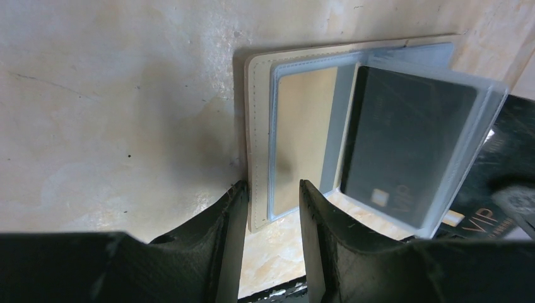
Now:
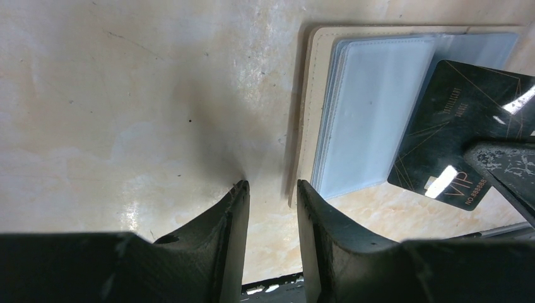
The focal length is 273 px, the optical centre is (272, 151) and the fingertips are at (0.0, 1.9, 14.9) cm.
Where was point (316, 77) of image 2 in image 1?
[257, 105]
